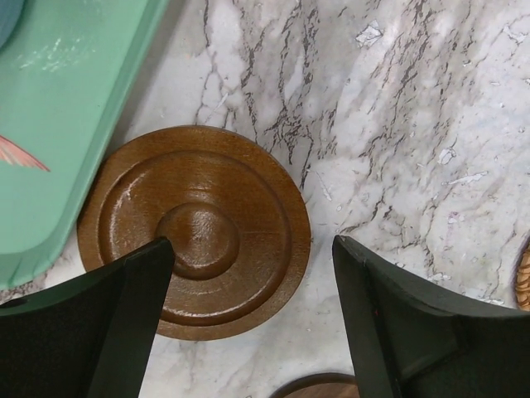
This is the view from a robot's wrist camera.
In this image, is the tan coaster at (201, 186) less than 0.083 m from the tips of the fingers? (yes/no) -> Yes.
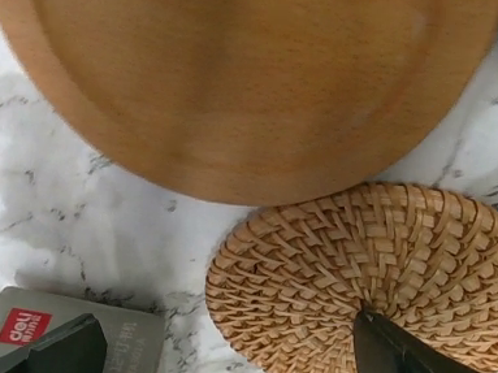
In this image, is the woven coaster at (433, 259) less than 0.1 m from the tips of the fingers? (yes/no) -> Yes.
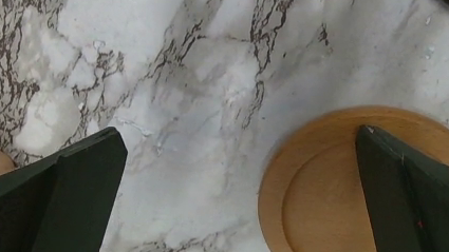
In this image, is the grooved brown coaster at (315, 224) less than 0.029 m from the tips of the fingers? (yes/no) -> No.
